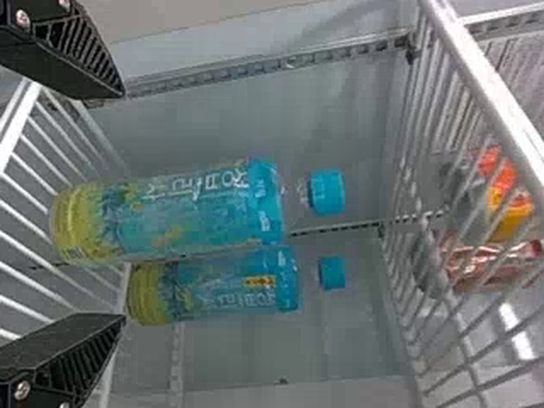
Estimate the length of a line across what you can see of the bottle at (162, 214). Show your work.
Physical span ≈ 20.3 cm
Opposite edges: (51, 230), (342, 190)
Span in the image = √((342 − 51)² + (230 − 190)²) = 294 px
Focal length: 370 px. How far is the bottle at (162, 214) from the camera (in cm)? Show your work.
Depth = focal length × physical span ÷ span in the image = 370 × 20.3 ÷ 294 = 25.5 cm
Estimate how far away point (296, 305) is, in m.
0.335
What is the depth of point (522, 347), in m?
0.438
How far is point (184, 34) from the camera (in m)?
0.279
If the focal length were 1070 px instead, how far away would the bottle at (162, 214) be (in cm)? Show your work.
Depth = focal length × physical span ÷ span in the image = 1070 × 20.3 ÷ 294 = 73.9 cm
